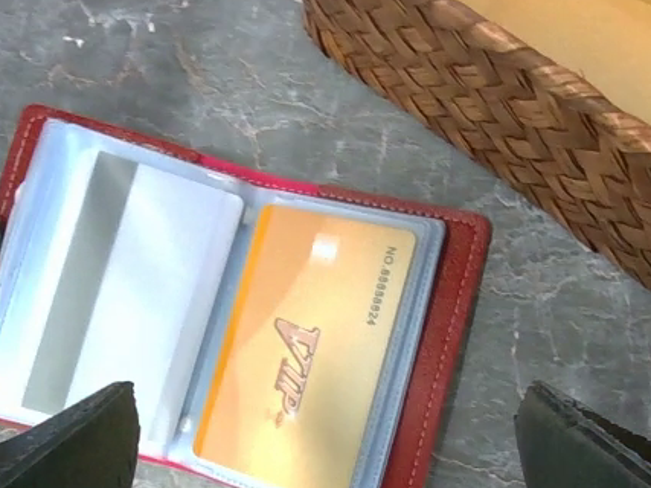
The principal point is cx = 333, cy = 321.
- Give the 3D coordinates of the gold card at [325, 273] relative to the camera origin, in centimeters, with the axis convention x right, y down, z forward.
= (-0.3, -1.5, 20.4)
